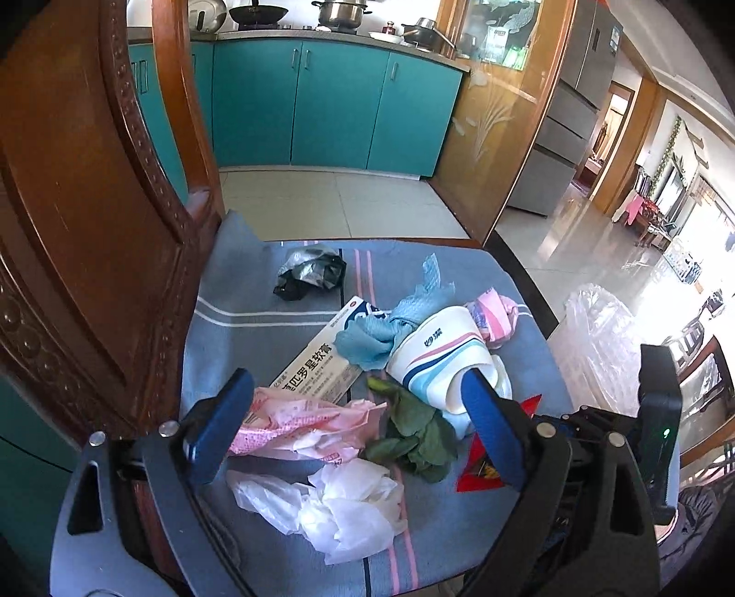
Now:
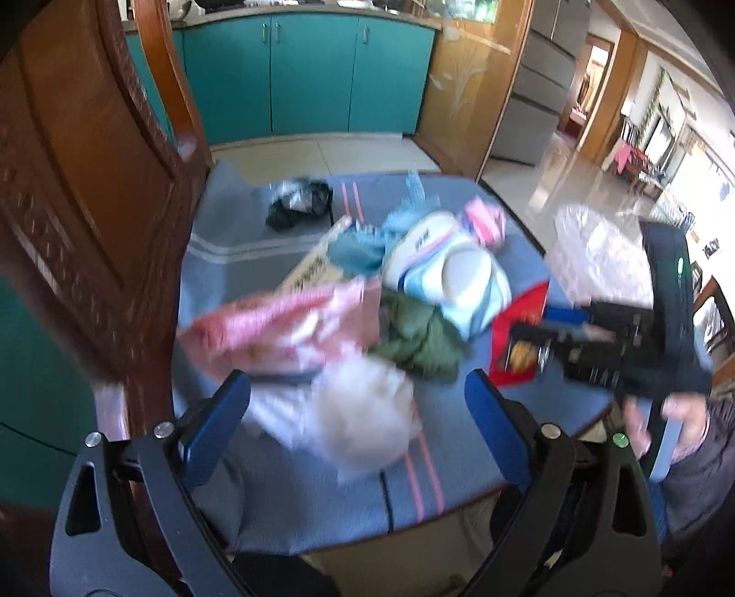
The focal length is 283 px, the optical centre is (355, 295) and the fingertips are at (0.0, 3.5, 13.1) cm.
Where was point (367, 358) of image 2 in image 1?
[364, 466]
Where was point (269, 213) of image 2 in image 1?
[279, 283]
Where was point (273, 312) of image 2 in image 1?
[278, 431]
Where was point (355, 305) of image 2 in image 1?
[359, 423]
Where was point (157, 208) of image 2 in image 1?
[162, 280]
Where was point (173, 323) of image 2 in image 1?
[176, 403]
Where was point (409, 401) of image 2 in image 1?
[398, 502]
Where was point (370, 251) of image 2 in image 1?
[379, 342]
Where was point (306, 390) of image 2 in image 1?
[303, 488]
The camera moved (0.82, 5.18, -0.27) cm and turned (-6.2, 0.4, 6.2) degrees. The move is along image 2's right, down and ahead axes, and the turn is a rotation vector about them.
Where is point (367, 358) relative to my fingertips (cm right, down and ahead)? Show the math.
In image 1: (364, 466)
Lens distortion: too large to triangulate
Depth ≈ 17.0 cm
Right of the camera = (x - centre x) · depth / focal length = (367 - 355) · 17.0 / 283 = 0.7 cm
Down from the camera = (y - centre y) · depth / focal length = (358 - 295) · 17.0 / 283 = 3.8 cm
From the fingertips = (right, down, depth) - fingertips = (0.7, 3.8, 17.0) - (0.0, 3.5, 13.1) = (0.7, 0.3, 3.9) cm
Between the fingers? no
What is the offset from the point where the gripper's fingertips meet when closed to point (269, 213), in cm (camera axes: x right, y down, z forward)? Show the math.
In image 1: (279, 283)
Lens distortion: too large to triangulate
Depth ≈ 27.6 cm
Right of the camera ≈ -8.9 cm
Down from the camera ≈ -8.5 cm
From the fingertips = (right, down, depth) - fingertips = (-8.9, -8.5, 27.6) - (0.0, 3.5, 13.1) = (-8.9, -12.0, 14.5) cm
Between the fingers? no
